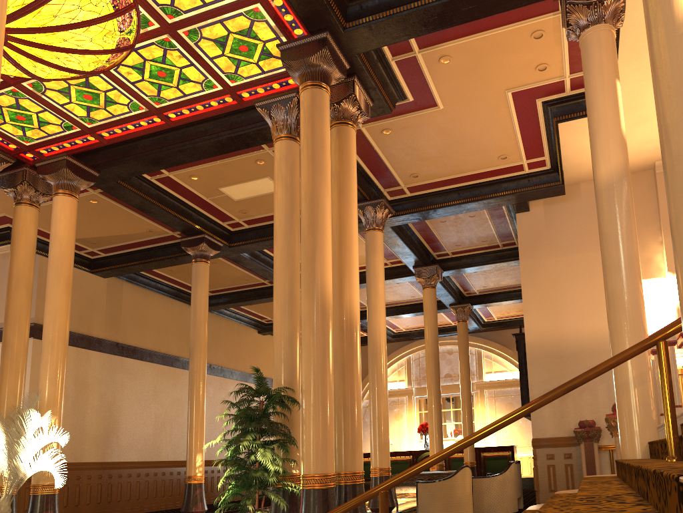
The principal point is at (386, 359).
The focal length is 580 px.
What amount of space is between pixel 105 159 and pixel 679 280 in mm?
9939

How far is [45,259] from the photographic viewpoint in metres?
13.0

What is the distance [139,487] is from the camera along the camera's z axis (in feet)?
49.7

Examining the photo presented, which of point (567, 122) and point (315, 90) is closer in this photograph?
point (315, 90)

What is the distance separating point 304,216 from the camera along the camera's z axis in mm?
6508

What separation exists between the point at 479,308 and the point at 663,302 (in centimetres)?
999

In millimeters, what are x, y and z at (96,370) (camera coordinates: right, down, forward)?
(-7088, 254, 14141)

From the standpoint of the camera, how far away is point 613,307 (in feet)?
18.4

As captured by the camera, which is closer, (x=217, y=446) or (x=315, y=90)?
(x=315, y=90)

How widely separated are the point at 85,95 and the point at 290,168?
3.13m

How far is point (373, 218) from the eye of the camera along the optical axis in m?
11.0

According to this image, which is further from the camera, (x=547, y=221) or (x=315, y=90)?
(x=547, y=221)

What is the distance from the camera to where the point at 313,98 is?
6.72 metres

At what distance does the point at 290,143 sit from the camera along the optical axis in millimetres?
7790

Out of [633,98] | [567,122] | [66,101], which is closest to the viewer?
[66,101]

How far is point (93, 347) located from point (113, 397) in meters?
1.36

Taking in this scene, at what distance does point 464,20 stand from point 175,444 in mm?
13678

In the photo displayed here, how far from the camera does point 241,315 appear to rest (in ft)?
64.6

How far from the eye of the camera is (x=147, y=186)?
1051 cm

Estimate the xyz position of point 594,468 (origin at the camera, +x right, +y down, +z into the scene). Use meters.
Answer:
(3.70, 1.92, 10.26)

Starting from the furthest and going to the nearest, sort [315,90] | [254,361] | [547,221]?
[254,361] → [547,221] → [315,90]

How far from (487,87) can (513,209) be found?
12.2ft

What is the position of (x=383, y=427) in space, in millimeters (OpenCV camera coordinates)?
(-54, 1196, 10337)
